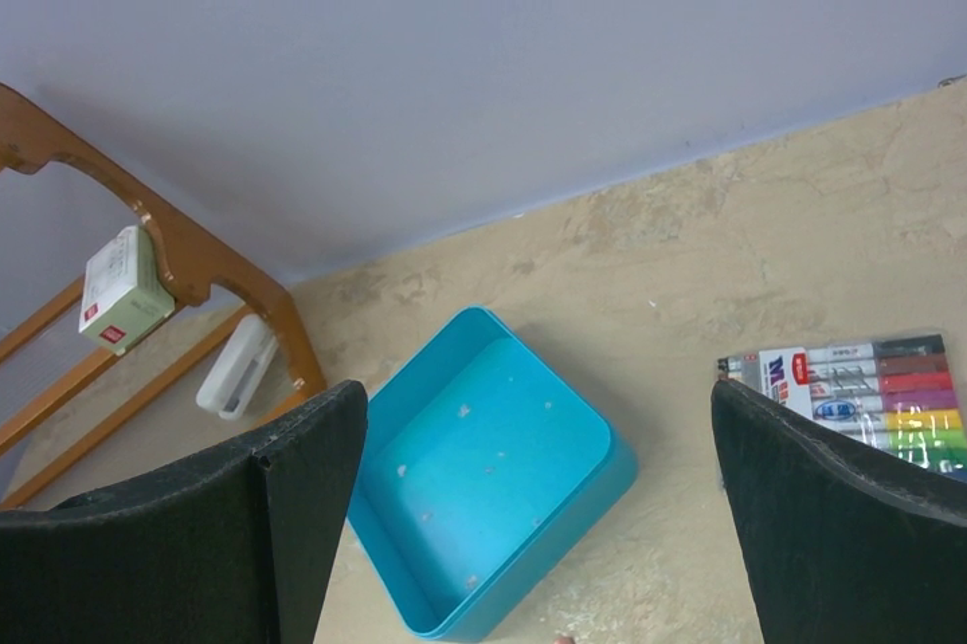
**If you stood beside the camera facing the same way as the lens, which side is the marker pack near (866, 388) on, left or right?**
Right

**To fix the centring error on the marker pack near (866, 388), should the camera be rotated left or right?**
Right

